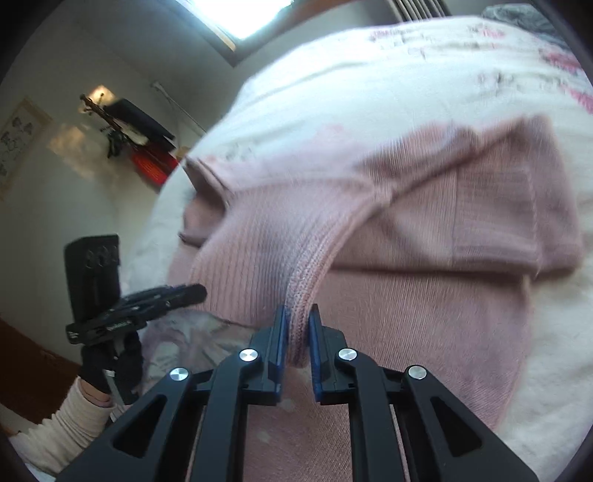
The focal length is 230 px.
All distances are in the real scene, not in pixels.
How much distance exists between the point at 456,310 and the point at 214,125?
2.652m

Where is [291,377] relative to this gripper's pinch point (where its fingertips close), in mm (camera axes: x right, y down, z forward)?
(-5, 76, 54)

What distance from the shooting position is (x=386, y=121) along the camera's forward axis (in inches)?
10.01

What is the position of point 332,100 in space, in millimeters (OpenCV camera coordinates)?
(66, -276, 344)

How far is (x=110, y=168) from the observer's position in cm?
147.8

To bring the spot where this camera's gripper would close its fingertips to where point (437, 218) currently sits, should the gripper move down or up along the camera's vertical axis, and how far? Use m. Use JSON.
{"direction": "up", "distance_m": 0.066}

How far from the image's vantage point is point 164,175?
1.774 meters

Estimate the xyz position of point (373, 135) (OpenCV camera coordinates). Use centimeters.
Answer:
(9.8, -14.8, 24.9)

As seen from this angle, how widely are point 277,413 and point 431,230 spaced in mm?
213

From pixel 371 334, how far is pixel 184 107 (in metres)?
2.661

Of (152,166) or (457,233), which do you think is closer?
(457,233)

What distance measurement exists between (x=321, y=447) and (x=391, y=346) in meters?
0.107

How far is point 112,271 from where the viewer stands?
0.173 metres

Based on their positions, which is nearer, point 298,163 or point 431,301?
point 431,301

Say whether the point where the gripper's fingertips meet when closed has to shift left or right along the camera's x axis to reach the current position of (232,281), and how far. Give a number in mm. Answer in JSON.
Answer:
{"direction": "left", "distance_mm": 55}

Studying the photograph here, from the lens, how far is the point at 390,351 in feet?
0.502

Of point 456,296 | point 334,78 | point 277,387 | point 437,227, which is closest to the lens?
point 277,387

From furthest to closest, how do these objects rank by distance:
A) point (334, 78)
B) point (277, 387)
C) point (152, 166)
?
point (152, 166), point (334, 78), point (277, 387)

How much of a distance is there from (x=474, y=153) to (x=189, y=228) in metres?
0.413

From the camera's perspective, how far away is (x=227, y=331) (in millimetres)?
232

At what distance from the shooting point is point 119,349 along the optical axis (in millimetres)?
156

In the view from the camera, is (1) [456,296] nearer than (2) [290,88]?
Yes

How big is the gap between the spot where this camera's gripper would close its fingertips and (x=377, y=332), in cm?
7.8

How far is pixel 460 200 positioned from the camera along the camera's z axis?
164 mm

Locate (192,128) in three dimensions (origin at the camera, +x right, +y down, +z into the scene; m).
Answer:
(-1.150, -1.371, 2.071)

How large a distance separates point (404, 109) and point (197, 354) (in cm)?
42.5

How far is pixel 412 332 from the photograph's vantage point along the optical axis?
15.0 cm
